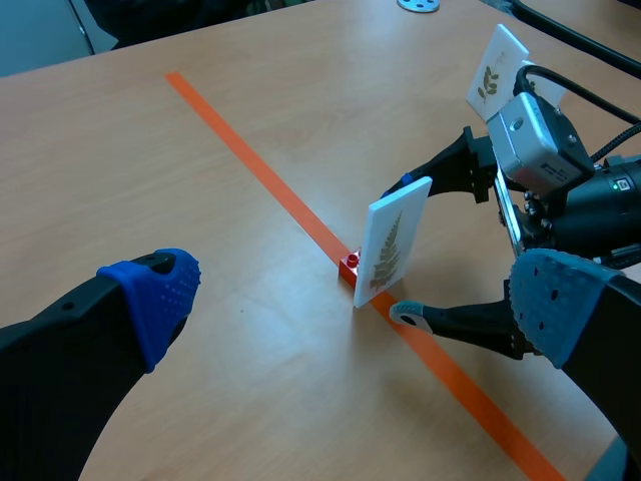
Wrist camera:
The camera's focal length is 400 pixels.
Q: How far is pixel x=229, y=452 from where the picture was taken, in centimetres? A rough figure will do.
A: Close to 26 cm.
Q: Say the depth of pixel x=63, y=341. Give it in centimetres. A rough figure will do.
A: I'd say 7 cm.
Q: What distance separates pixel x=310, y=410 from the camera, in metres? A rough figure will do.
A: Maybe 0.27 m.
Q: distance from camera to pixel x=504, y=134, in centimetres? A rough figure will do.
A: Depth: 20 cm.
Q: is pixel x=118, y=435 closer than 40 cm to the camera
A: Yep
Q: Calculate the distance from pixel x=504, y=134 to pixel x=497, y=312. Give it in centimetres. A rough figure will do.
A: Close to 9 cm.
